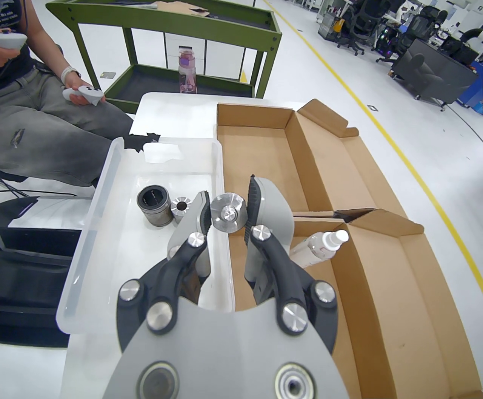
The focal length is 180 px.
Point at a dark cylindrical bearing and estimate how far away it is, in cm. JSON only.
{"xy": [153, 198], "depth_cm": 33.4}
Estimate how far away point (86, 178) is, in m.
0.550
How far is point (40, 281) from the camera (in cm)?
50.7
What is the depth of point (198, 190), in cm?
40.2
